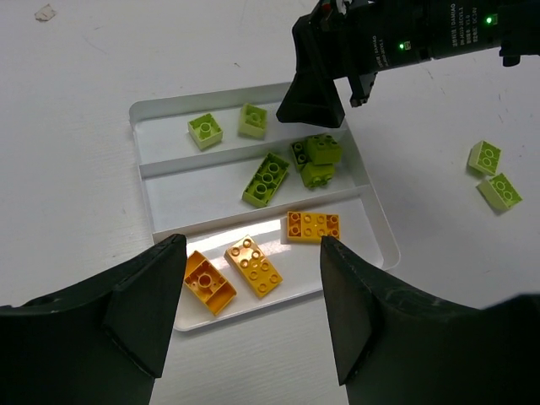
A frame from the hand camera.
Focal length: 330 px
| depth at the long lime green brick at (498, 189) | 456 millimetres |
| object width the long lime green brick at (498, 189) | 40 millimetres |
